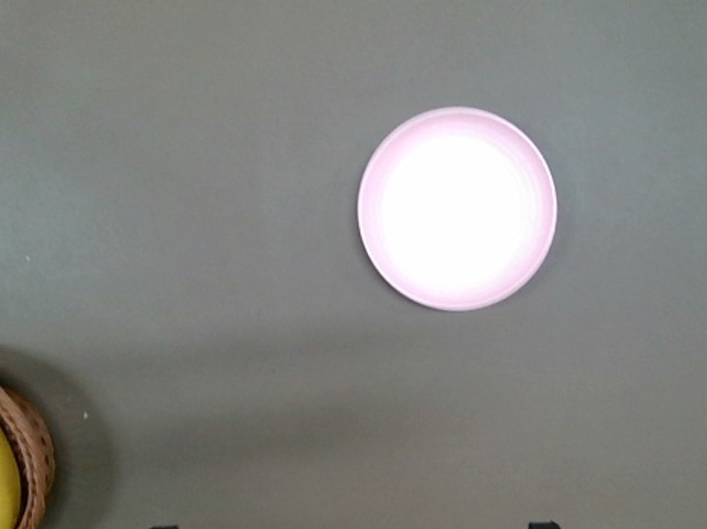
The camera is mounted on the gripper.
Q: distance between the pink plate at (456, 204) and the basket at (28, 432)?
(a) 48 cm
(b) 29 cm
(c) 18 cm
a

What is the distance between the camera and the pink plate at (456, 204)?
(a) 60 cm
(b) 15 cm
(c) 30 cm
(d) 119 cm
a

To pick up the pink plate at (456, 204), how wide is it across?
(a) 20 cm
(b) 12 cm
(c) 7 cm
a

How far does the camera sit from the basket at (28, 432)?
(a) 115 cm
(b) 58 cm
b

